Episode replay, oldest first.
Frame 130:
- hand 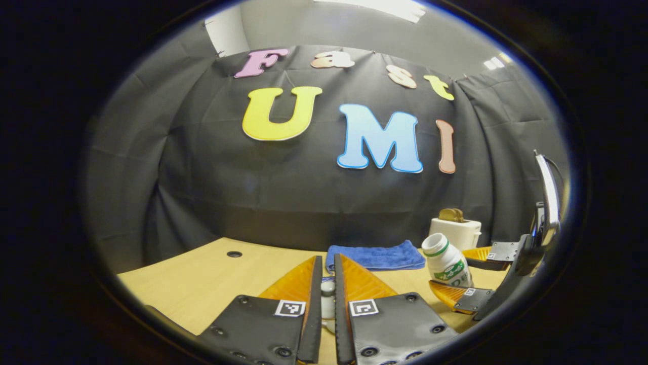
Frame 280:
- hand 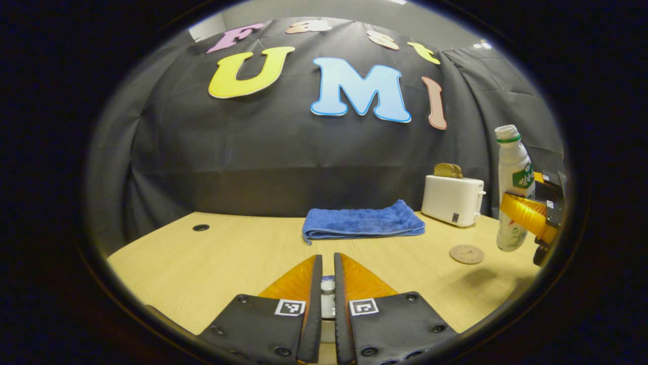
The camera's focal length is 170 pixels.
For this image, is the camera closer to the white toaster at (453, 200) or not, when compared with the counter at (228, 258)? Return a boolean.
false
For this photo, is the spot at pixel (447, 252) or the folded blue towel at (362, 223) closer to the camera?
spot at pixel (447, 252)
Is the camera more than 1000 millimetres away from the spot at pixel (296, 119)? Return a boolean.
false
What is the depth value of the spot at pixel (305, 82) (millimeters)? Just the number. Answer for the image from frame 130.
644
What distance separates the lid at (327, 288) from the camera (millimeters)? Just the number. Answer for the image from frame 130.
84
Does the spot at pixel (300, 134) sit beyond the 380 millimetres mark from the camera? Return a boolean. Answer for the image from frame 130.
true
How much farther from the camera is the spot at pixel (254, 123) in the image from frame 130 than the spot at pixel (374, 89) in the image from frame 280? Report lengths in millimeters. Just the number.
113
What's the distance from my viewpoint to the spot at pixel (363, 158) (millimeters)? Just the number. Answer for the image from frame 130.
617
